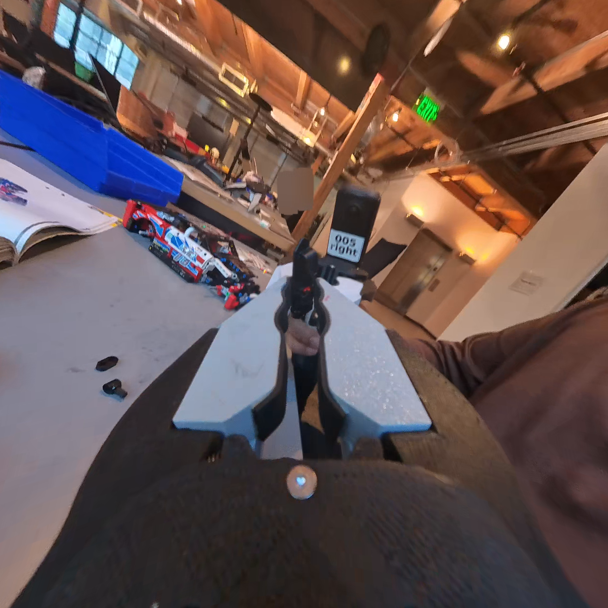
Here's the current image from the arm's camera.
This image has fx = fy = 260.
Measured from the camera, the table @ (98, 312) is 23.6 cm away.
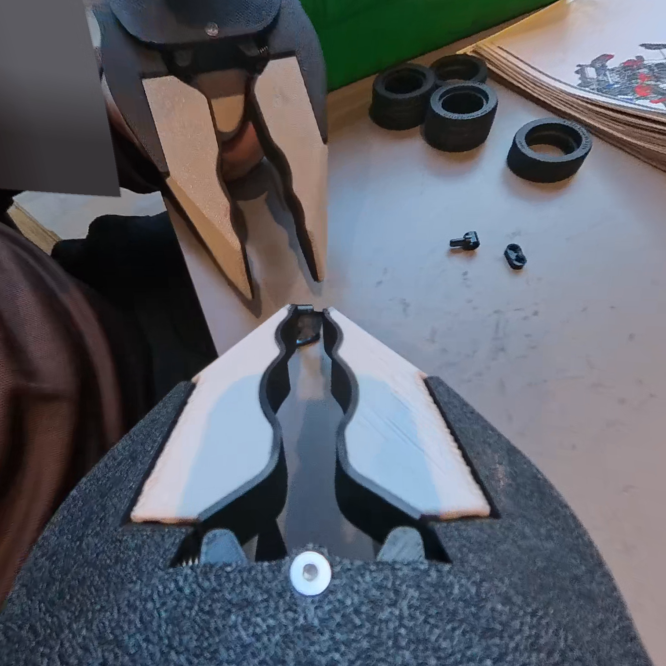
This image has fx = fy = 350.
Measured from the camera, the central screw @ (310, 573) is 5.5 cm away.
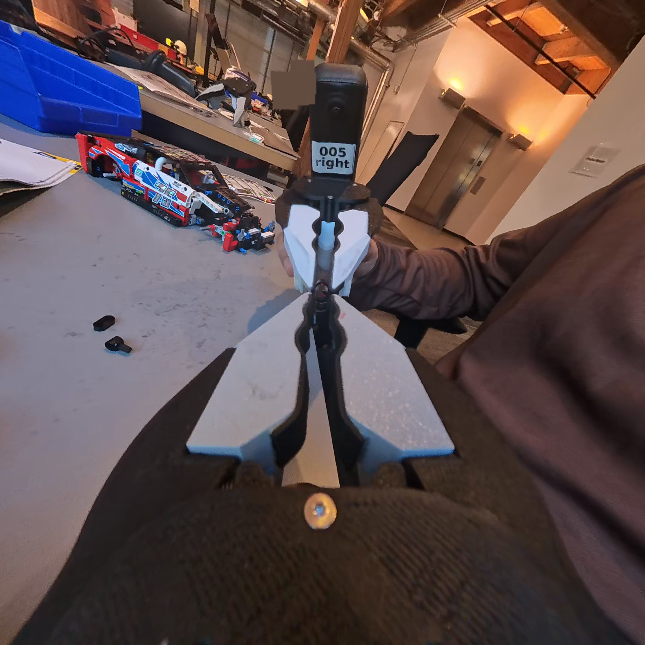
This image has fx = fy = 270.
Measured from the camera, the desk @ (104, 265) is 25.2 cm away.
